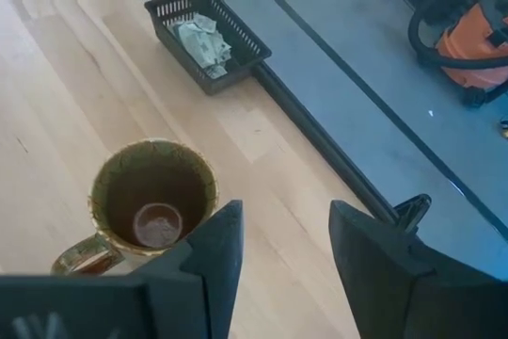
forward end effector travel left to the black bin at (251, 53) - 39 cm
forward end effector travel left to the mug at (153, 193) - 19 cm
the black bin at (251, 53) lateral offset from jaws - 1 cm to the left
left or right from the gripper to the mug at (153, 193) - Left
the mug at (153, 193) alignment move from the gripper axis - 11 cm to the left; 8 cm down
